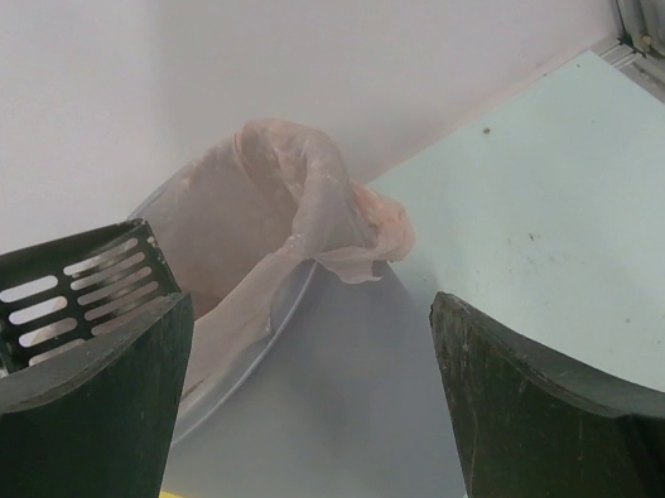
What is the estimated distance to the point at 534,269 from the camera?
0.469m

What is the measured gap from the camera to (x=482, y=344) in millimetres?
108

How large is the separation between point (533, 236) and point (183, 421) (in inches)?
15.64

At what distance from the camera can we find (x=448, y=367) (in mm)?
136

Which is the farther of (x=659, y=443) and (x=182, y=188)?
(x=182, y=188)

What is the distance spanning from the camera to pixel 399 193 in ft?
2.196

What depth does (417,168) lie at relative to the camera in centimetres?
67.9

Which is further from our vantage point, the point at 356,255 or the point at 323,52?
the point at 323,52

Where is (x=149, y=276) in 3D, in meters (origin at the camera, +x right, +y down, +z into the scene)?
(-0.123, 0.019, 0.327)

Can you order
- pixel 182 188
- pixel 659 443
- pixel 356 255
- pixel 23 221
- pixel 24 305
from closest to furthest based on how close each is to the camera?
pixel 659 443
pixel 356 255
pixel 24 305
pixel 182 188
pixel 23 221

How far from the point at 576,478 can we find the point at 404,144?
0.666m

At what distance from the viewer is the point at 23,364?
0.268m

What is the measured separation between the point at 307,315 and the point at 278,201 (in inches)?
6.98

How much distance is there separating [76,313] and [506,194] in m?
0.442

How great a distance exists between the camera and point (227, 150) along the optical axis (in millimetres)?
370

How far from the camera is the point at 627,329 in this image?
0.387 m

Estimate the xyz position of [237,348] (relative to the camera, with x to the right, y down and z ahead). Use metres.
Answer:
(-0.040, 0.042, 0.205)

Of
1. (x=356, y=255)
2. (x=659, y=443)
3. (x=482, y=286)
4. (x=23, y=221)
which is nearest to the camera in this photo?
(x=659, y=443)

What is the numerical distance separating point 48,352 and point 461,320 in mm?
259

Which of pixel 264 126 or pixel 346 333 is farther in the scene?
pixel 264 126

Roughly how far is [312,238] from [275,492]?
0.157 metres

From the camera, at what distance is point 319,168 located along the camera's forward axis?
25.1cm

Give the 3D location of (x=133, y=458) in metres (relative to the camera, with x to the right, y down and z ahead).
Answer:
(-0.042, 0.044, 0.101)
